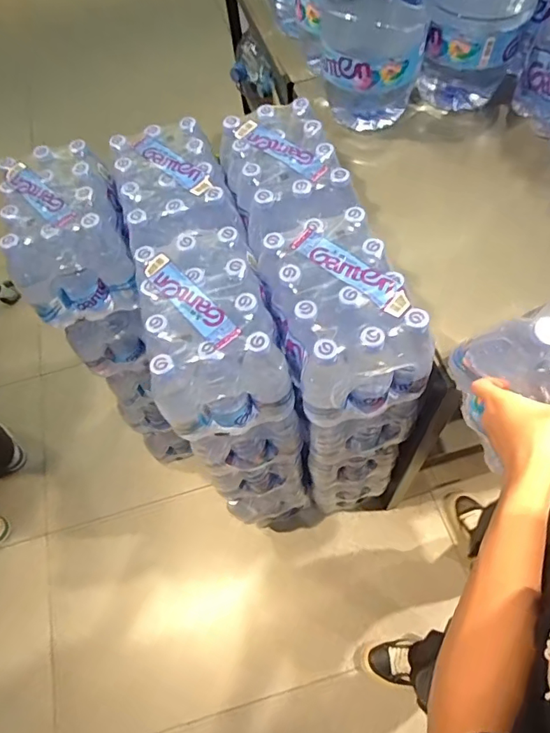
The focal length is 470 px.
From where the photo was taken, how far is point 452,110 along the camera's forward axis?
967 millimetres

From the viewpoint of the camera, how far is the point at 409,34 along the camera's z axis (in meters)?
0.798

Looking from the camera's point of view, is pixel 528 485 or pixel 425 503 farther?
pixel 425 503

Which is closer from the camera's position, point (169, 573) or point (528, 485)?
point (528, 485)

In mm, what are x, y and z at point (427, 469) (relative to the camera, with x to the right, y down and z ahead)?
(422, 284, 1288)

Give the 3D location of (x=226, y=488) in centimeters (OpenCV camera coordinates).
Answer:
(-10.6, 26.7, 102.4)

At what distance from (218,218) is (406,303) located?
0.354 meters

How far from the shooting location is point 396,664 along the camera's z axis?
3.803 feet

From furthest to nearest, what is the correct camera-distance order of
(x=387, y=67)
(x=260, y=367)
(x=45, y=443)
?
(x=45, y=443), (x=387, y=67), (x=260, y=367)

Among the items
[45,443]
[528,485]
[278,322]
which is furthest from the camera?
[45,443]

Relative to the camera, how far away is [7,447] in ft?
4.922

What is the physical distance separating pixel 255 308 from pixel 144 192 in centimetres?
31.1

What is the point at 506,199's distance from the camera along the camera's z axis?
0.937 metres

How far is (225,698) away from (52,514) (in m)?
0.743

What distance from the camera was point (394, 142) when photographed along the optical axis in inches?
36.96

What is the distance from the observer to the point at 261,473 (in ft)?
3.223

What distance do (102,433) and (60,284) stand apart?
2.897ft

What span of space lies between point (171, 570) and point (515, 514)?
47.37 inches

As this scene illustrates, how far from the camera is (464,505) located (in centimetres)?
134.6

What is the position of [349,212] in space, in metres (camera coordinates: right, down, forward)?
(0.111, -0.229, 0.704)

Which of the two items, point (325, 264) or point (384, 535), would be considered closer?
point (325, 264)

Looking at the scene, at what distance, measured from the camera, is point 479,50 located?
0.843 m

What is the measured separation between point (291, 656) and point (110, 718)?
0.495 metres
